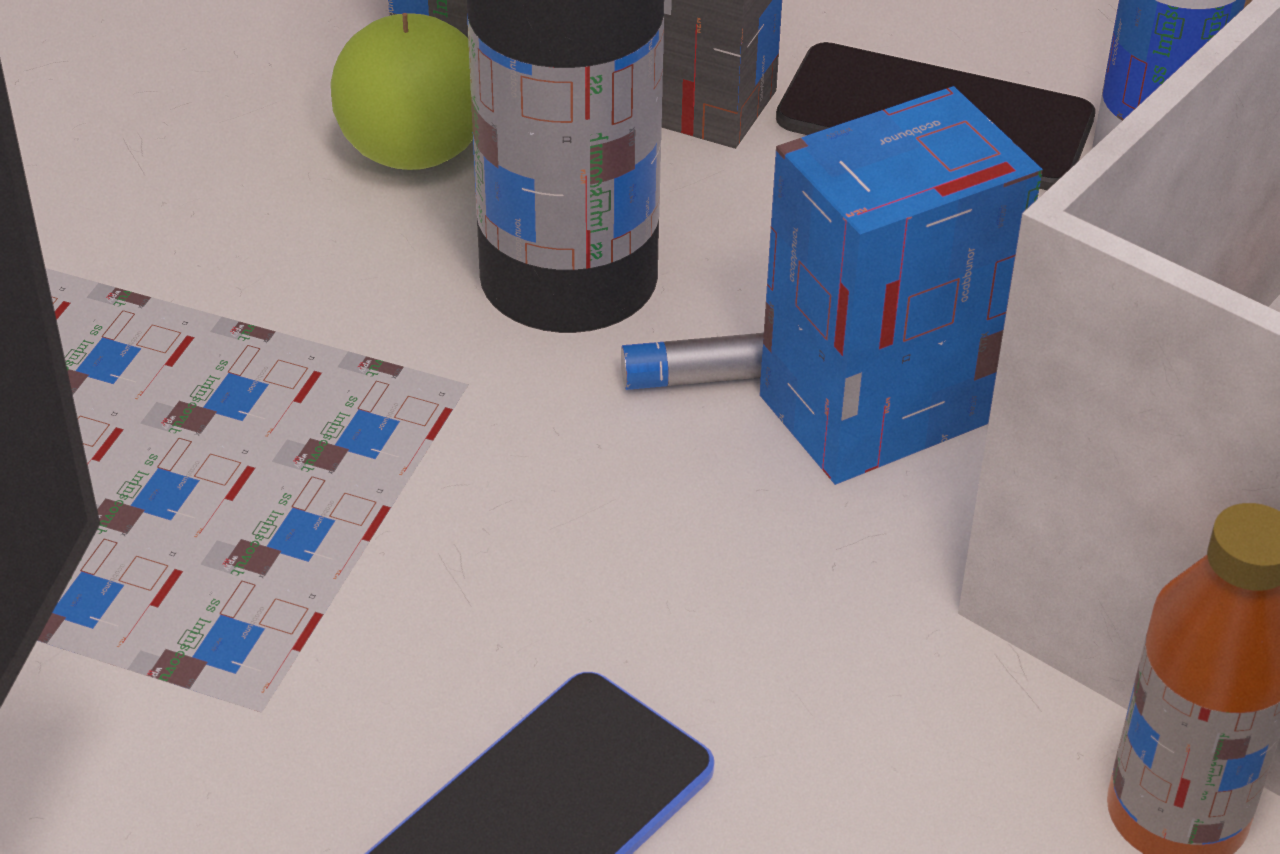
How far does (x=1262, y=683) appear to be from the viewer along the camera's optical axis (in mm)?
842

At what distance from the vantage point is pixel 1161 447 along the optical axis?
878 millimetres

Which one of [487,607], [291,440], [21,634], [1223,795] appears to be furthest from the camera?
[291,440]

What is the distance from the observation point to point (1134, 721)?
894mm

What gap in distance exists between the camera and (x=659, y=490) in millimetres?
1061

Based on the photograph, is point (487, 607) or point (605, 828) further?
point (487, 607)

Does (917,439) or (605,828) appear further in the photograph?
(917,439)

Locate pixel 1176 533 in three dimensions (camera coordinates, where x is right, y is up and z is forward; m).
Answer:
(0.204, -0.040, 0.899)

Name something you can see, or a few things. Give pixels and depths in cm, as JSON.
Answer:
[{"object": "box", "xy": [891, 280], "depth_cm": 99.1}]

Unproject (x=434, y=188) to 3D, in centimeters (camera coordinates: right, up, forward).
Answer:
(-10.5, 12.2, 121.3)

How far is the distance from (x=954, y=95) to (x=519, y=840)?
1.223 feet

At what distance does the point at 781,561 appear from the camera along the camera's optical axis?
103.1 cm

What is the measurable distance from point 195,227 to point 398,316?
12.5 centimetres

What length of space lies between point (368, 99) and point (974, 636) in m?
0.412

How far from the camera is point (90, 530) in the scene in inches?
33.89

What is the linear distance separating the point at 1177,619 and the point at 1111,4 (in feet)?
1.912

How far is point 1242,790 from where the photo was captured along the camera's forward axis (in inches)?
35.01

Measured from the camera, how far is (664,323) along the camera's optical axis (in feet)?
3.745
